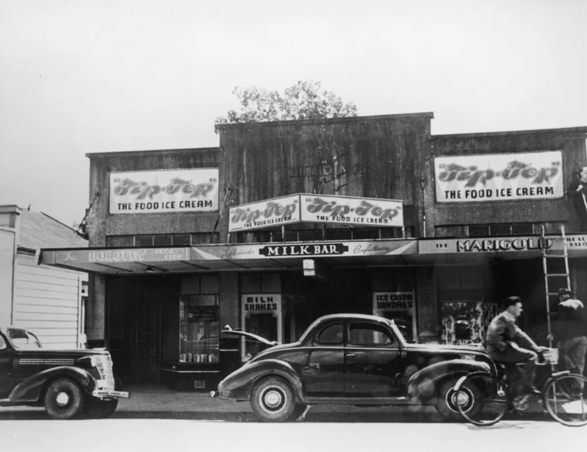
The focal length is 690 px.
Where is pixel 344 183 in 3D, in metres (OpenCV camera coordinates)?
(1.16, -0.97, 15.67)

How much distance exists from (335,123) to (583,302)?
664cm

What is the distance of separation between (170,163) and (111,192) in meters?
1.64

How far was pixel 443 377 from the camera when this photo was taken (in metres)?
11.2

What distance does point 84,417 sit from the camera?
1220cm

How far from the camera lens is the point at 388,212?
49.7ft

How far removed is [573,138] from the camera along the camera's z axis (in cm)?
1484

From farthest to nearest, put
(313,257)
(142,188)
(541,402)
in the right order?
1. (142,188)
2. (313,257)
3. (541,402)

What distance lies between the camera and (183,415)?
41.4ft

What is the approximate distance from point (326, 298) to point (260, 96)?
470 centimetres

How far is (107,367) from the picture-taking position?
41.3 feet

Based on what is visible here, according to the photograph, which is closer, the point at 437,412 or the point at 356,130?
the point at 437,412

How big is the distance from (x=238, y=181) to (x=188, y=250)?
2.62m

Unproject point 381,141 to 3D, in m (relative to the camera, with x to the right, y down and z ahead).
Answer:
(2.01, -1.92, 15.66)

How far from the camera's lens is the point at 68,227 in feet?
51.7

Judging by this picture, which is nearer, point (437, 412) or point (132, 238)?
point (437, 412)

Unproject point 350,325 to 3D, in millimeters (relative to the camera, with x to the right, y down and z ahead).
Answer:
(964, 1700, 11696)

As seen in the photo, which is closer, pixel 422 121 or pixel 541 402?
pixel 541 402

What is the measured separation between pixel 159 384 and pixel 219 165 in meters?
5.44

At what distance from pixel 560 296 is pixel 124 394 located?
8.06m

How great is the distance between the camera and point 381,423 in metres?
11.5

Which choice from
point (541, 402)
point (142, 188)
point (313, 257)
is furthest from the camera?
point (142, 188)

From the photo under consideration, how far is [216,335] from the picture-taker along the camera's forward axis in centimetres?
1636
